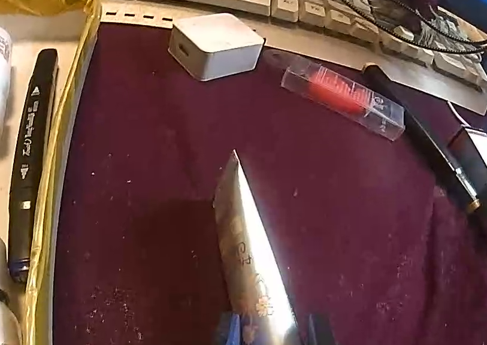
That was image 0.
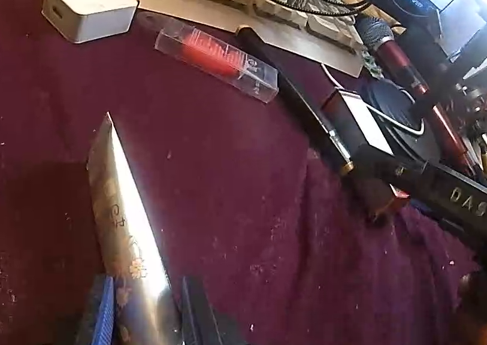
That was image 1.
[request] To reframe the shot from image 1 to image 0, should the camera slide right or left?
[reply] left
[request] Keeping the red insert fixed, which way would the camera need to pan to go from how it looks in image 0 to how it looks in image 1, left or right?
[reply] right
